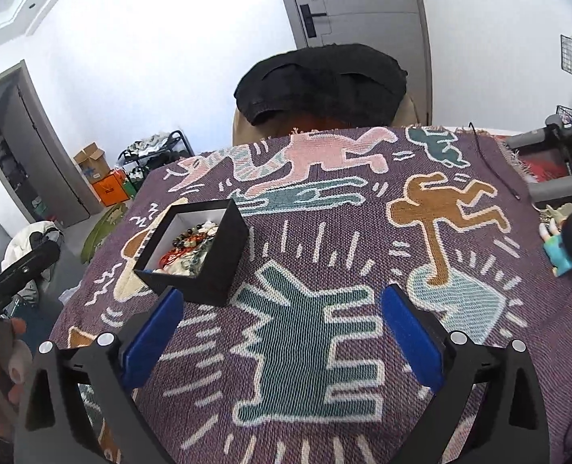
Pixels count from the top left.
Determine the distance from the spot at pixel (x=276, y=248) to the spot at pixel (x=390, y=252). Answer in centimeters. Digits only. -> 13.6
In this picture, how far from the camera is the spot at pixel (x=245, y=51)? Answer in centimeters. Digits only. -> 128.8
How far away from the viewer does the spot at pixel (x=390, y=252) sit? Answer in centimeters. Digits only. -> 25.9
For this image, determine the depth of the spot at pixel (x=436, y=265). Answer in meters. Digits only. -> 0.229
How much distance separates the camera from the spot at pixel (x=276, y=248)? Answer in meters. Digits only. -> 0.305
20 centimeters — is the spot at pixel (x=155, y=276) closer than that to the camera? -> no
